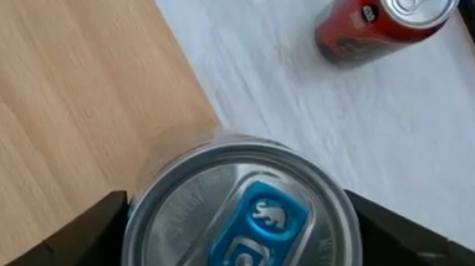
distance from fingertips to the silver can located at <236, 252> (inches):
1.0
